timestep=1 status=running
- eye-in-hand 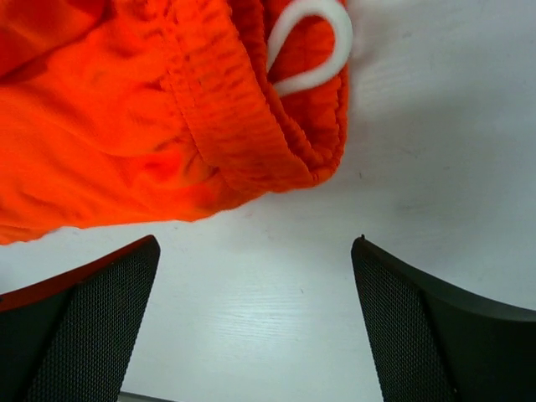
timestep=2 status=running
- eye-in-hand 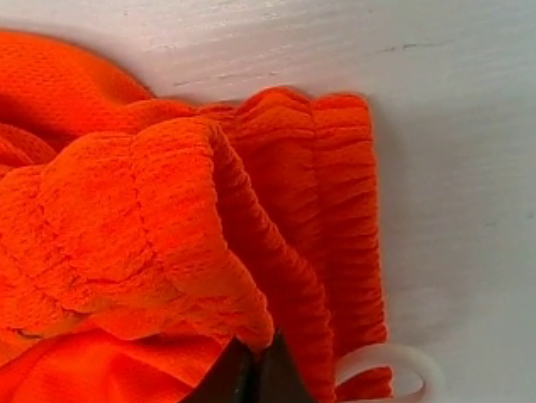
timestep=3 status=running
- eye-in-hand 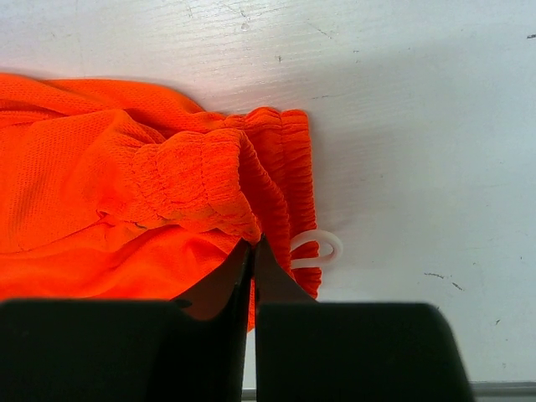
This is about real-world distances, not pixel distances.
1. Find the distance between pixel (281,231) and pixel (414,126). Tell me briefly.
Best guess: 4 inches.
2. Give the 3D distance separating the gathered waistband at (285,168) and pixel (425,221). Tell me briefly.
Just about 4 inches.
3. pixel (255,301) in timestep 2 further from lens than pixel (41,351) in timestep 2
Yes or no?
no
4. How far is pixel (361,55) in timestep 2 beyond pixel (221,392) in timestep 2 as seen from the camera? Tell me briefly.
I'd say 3 inches.
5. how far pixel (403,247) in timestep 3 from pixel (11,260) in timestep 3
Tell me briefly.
11 inches or so.
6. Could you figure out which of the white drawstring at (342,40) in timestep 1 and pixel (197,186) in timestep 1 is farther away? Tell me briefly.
Looks like pixel (197,186) in timestep 1.
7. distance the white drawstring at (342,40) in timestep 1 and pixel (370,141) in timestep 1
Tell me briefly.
About 2 inches.
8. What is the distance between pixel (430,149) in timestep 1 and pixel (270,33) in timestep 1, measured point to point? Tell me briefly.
It comes to 4 inches.
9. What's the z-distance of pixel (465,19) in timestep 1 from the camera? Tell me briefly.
5 inches from the camera.
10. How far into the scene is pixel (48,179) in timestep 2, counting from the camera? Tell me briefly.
The depth is 6 inches.
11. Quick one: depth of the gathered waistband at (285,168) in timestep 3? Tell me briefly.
About 7 inches.
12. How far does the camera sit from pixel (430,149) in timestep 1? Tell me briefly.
Looks like 6 inches.
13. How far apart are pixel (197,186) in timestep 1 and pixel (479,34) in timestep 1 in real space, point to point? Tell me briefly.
About 6 inches.
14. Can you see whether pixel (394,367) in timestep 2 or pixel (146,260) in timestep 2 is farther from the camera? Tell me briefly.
Pixel (394,367) in timestep 2.
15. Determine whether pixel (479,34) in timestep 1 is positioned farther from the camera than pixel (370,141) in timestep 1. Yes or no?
no
